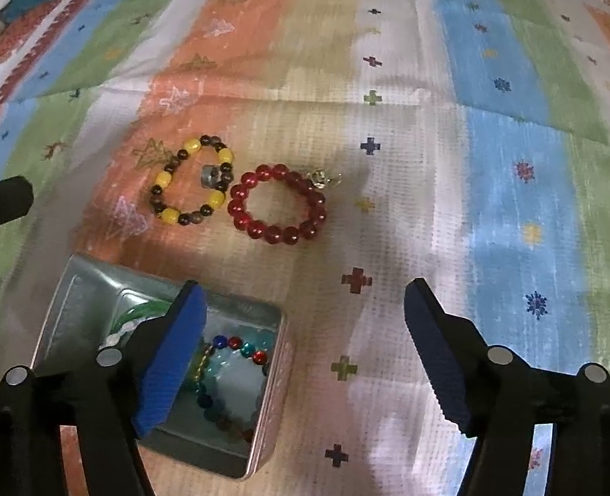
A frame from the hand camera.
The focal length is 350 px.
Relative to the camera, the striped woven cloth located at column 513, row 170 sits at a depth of 258 millimeters.
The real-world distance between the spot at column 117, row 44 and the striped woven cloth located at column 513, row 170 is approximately 490 millimeters.
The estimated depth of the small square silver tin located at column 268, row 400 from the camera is 154 millimeters.
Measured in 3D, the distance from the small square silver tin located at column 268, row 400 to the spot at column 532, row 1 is 641 millimeters.
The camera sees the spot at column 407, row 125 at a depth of 278 millimeters.
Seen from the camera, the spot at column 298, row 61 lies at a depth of 321 millimeters.
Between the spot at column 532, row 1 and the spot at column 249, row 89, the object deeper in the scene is the spot at column 532, row 1.
